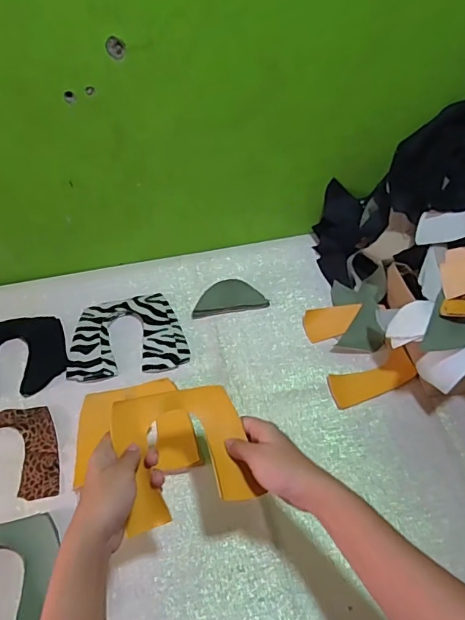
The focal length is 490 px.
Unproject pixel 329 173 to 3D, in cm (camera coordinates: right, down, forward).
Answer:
(14.6, -20.5, 74.7)

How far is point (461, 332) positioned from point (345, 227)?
274mm

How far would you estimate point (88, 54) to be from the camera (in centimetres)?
53.4

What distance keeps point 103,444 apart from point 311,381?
1.031ft

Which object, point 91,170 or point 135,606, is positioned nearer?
point 135,606

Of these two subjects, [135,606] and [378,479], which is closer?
[135,606]

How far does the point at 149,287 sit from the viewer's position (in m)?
0.767

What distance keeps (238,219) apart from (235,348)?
220mm

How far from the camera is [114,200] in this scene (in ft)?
2.289

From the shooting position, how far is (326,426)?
640 mm

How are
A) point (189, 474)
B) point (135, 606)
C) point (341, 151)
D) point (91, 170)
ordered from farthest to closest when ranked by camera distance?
point (341, 151) → point (91, 170) → point (189, 474) → point (135, 606)

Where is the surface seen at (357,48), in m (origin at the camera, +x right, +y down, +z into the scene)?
(0.148, -0.308, 0.588)

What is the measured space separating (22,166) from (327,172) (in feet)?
1.413

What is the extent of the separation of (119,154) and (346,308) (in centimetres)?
38.2

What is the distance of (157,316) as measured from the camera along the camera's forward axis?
2.373 feet

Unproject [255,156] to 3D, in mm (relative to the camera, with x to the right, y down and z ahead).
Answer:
(32, -218, 700)

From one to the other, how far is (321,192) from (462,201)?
20.6 cm

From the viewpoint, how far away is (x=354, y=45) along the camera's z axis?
584 mm

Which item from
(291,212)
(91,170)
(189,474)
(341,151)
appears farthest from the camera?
(291,212)

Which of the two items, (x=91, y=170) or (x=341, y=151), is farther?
(x=341, y=151)

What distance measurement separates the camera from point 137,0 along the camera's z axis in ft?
1.652

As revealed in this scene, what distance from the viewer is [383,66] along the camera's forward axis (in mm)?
614

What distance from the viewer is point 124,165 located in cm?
64.8
